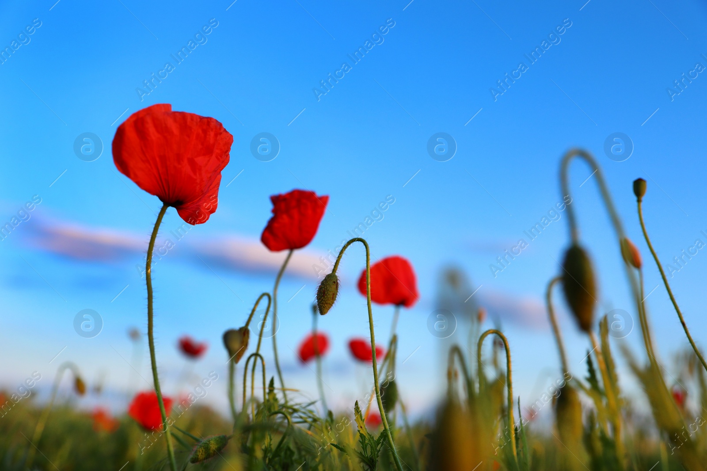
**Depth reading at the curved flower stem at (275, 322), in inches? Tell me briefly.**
Depth: 17.9 inches.

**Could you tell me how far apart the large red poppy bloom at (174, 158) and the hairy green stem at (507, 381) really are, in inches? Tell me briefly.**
8.5 inches

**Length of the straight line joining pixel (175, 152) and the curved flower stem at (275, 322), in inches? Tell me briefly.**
~6.0 inches

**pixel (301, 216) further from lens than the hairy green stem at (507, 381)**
yes

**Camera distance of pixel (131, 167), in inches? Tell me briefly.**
About 13.6 inches from the camera.

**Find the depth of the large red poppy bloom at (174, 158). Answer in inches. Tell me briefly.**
Maybe 13.8 inches.

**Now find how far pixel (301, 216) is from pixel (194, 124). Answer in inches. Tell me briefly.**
Roughly 5.7 inches in a straight line.

